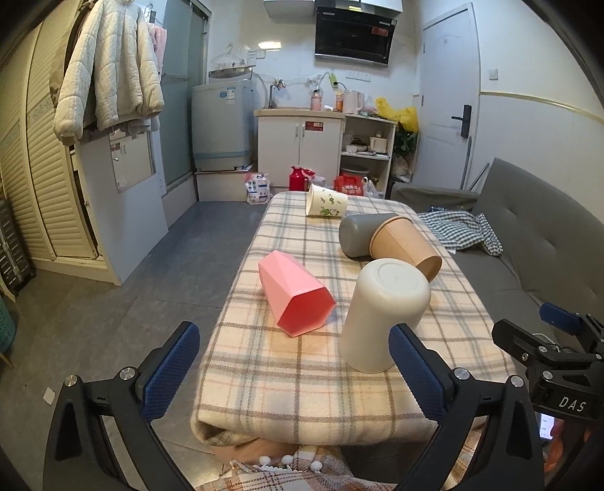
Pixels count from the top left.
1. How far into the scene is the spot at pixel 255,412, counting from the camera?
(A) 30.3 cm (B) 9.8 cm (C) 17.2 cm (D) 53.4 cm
(C) 17.2 cm
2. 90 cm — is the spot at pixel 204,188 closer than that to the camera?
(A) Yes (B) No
(B) No
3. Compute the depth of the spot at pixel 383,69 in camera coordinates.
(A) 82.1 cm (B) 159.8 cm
(B) 159.8 cm
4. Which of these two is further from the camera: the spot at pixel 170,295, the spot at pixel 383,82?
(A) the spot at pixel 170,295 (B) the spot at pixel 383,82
(B) the spot at pixel 383,82
